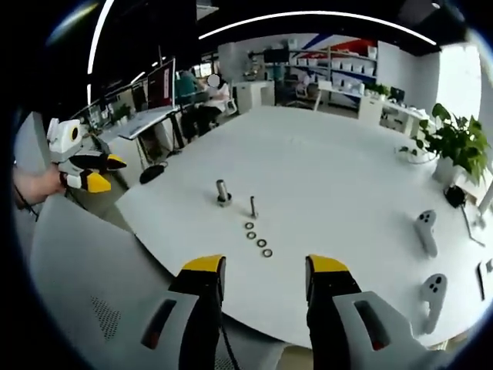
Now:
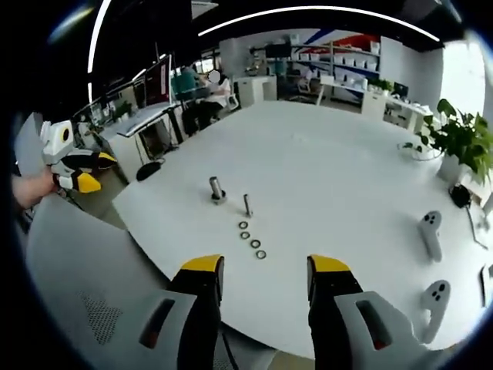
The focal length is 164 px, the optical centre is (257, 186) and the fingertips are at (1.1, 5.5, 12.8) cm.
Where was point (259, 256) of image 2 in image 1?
[266, 255]
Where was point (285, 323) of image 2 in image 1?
[289, 318]
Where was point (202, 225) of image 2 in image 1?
[209, 226]
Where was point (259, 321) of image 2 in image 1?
[265, 317]
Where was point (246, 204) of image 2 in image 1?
[252, 206]
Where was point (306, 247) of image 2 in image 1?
[308, 246]
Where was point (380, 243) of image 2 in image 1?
[378, 241]
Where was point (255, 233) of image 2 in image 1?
[261, 233]
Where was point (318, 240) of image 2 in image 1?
[319, 239]
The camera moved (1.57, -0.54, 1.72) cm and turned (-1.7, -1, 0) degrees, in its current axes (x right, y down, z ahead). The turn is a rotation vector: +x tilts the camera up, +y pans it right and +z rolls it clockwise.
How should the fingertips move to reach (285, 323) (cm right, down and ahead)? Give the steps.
In image 1: (289, 318)
Lens distortion: too large to triangulate
Depth ≈ 17.3 cm
Right of the camera ≈ 4.0 cm
Down from the camera ≈ 20.0 cm
Offset = (right, down, depth) - fingertips = (4.0, 20.0, 17.3) - (1.1, 5.5, 12.8) = (2.9, 14.5, 4.5) cm
Is that point where the fingertips would close? no
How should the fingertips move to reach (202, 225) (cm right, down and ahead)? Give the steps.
In image 1: (209, 226)
Lens distortion: small
Without the rotation = (209, 226) rotated by (1.7, 1, 0) degrees = (212, 221)
Disparity in x = 212 - 202 = 10 px
Pixels from centre = 212 - 257 = -45 px
Depth = (focal length · move right - pixels from centre · move ahead) / disparity = (164 · 1.57 - (-45) · 1.72) / 10 = (257.48 - (-77.4)) / 10 = 334.88 / 10 = 33.5 cm
Right of the camera ≈ -11.9 cm
Down from the camera ≈ 8.6 cm
Offset = (right, down, depth) - fingertips = (-11.9, 8.6, 33.5) - (1.1, 5.5, 12.8) = (-13.0, 3.1, 20.7) cm
Is that point where the fingertips would close? no
